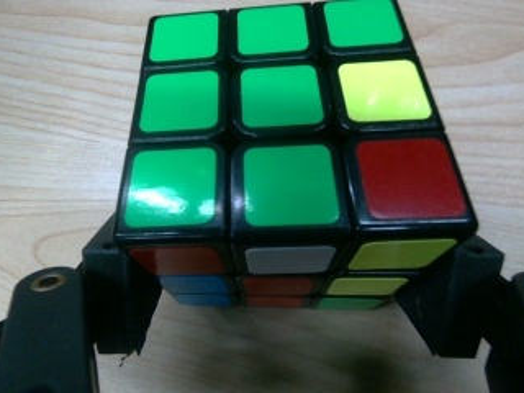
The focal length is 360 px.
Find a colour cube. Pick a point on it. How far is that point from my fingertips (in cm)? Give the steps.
Where the fingertips would meet: at (265, 217), depth ≈ 11.2 cm
Colour cube: at (293, 208), depth ≈ 5.4 cm
Forward = object depth - fingertip depth = 5.4 - 11.2 = -5.8 cm
Right of the fingertips ≈ 0.0 cm
Down from the fingertips ≈ -0.5 cm
Distance = √(forward² + right² + down²) = √((-5.8)² + 0.0² + (-0.5)²) = 5.8 cm
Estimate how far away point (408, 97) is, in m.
0.062
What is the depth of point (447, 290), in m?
0.062
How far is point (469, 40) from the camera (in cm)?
14.4
